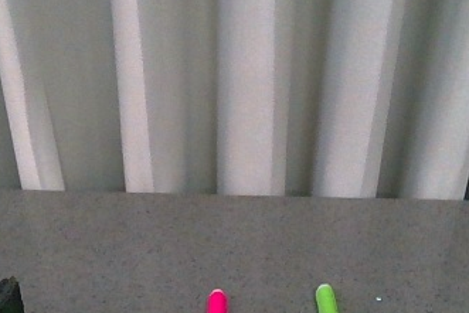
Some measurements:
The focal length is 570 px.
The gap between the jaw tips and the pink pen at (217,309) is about 37.8 centimeters.
